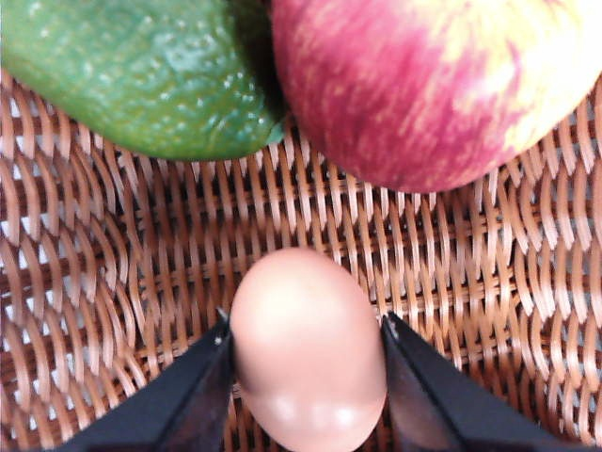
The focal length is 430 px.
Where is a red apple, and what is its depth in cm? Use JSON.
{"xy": [419, 94], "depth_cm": 7.4}
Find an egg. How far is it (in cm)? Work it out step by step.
Position in the image: (310, 355)
Edges: (234, 358), (381, 343)
Size in the image = √((381 - 234)² + (358 - 343)²) = 148 px
Physical size ≈ 3.8 cm
Depth = focal length · physical size / size in the image = 430 · 3.8 / 148 = 11.0 cm
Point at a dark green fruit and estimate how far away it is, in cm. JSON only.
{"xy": [172, 79], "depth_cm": 9.5}
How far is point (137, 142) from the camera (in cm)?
10.3
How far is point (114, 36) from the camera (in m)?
0.089
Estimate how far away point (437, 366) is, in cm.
9.4
